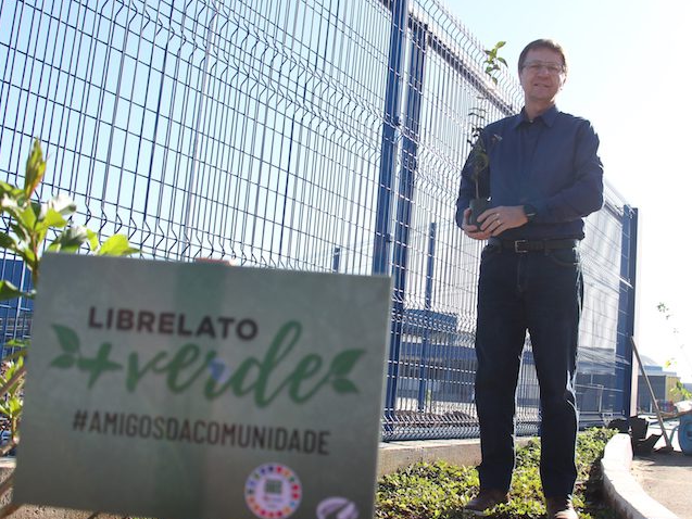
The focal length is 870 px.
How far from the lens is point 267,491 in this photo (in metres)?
1.24

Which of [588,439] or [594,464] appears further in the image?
[588,439]

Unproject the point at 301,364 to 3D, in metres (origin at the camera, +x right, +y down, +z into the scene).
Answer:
(-0.06, 0.15, 1.26)

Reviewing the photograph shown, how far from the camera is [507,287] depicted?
163 inches

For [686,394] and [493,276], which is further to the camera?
[686,394]

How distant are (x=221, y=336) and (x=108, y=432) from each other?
0.70 ft

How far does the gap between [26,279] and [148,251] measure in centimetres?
42

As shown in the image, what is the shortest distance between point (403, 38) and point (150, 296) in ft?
15.0

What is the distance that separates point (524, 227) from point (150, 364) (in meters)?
3.05

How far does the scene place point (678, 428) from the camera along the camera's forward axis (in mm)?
8698

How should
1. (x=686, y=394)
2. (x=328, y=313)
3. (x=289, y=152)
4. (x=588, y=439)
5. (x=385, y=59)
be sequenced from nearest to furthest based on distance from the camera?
(x=328, y=313) → (x=289, y=152) → (x=385, y=59) → (x=588, y=439) → (x=686, y=394)

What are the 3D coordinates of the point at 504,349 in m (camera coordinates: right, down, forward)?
(0.76, 0.43, 4.15)

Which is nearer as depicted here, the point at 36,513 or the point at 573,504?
the point at 36,513

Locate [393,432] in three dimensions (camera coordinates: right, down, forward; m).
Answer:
(0.29, 1.05, 5.28)

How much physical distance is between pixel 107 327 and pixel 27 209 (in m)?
0.42

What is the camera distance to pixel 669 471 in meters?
6.83

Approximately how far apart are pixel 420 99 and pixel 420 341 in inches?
63.1

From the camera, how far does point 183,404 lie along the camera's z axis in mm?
1267

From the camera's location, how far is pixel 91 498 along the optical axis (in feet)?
4.22

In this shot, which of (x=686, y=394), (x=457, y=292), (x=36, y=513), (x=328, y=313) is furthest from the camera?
(x=686, y=394)

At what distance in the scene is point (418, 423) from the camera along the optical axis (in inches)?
222

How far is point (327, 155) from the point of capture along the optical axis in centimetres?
449

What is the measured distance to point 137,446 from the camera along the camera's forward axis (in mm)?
1280
